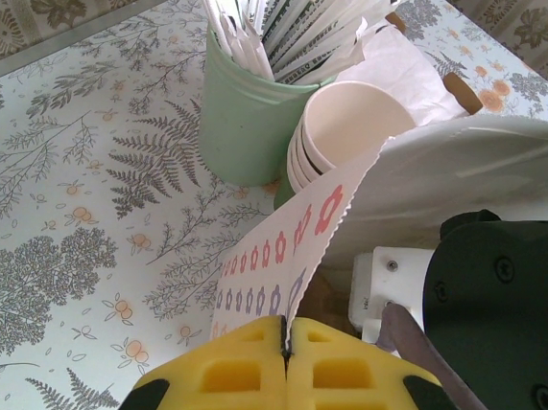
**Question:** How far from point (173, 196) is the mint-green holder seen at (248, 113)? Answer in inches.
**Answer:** About 5.2 inches.

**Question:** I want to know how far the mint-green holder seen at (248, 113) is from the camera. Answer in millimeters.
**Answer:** About 289 millimeters.

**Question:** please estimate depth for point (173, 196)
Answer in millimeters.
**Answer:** About 373 millimeters.

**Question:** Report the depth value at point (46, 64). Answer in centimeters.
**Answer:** About 40.1 centimeters.

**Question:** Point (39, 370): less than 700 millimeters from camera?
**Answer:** Yes.

